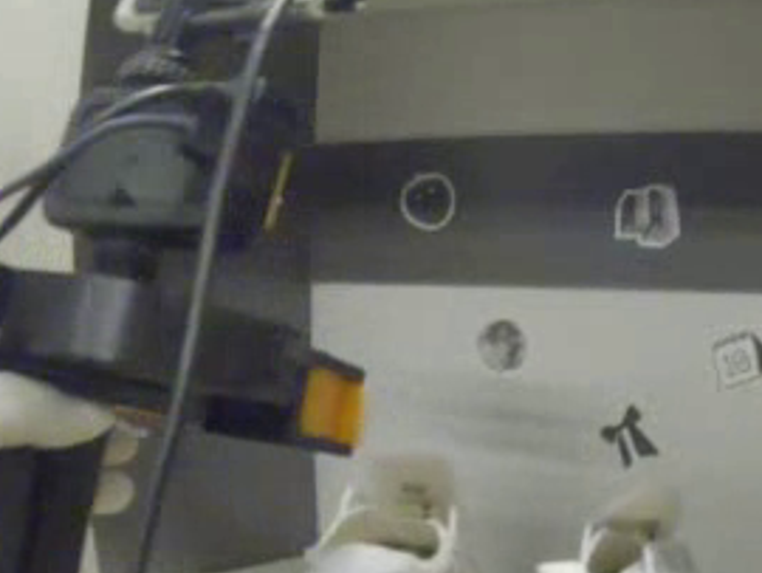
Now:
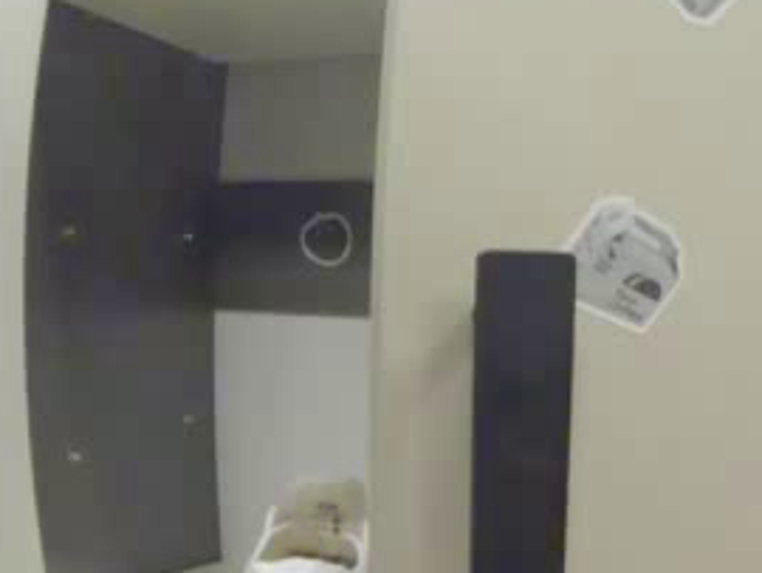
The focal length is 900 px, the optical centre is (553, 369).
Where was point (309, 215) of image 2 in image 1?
[409, 176]
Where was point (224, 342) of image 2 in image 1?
[321, 316]
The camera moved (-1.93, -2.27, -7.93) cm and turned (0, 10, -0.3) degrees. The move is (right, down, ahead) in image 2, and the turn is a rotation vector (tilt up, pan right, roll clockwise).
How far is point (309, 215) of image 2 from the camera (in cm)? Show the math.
Same point in image 1: (409, 176)
Lens distortion: too large to triangulate
Depth ≈ 70.5 cm
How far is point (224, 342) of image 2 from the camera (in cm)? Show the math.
Same point in image 1: (321, 316)
Lens distortion: too large to triangulate
Depth ≈ 72.5 cm
